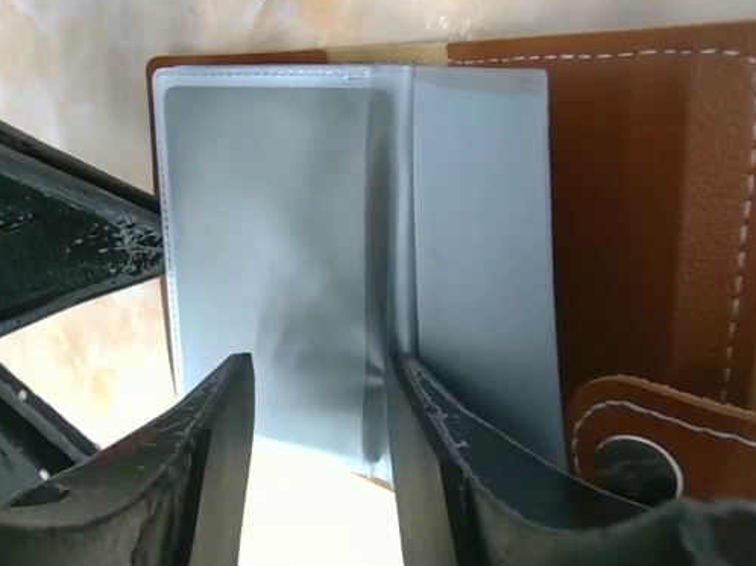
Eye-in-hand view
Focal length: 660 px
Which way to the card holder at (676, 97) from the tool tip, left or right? right
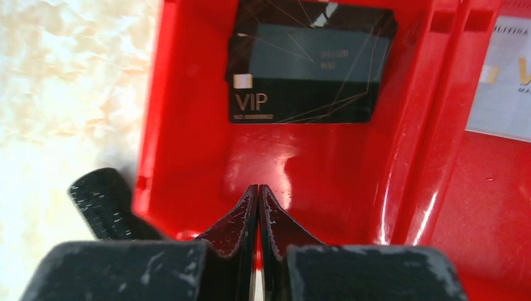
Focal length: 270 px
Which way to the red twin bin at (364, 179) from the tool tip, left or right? right
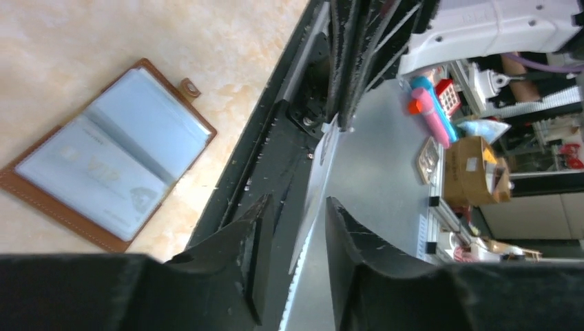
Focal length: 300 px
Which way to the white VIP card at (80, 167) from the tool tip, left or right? left
